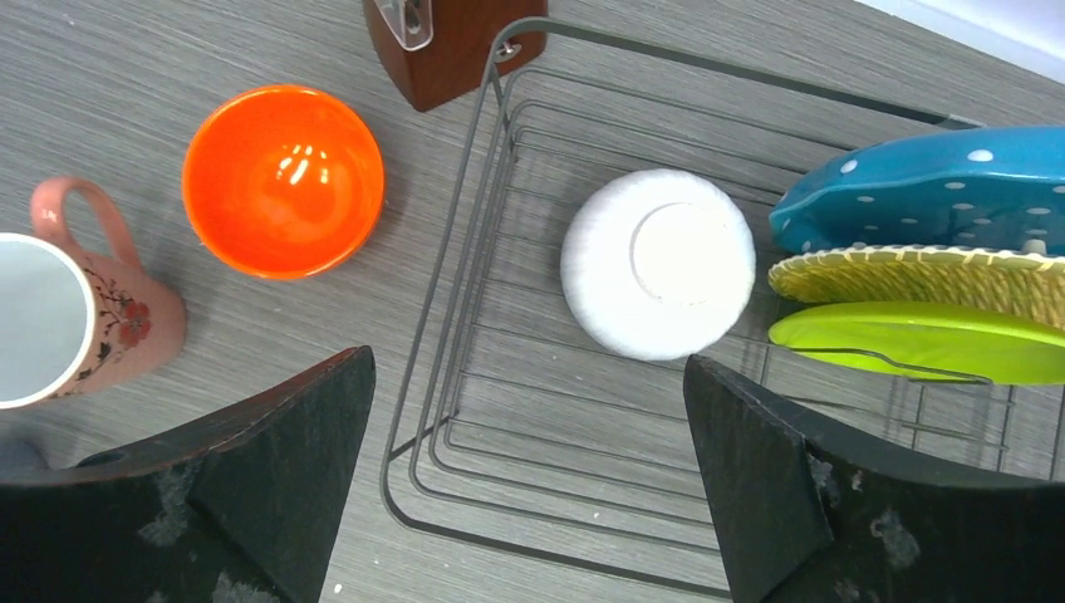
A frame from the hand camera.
**Question:** How far apart, point to point, are the pinkish mug at <94, 319> and the lime-green plate at <966, 342>? Answer in a sentence.
**Answer:** They're about 0.409 metres apart.

**Question:** From the camera's point of view, which is nearer: the dish rack or the lime-green plate? Answer in a sentence.
**Answer:** The lime-green plate is nearer.

**Question:** What would you say the width of the white bowl is? Tell me briefly.
**Answer:** Just about 0.108 metres.

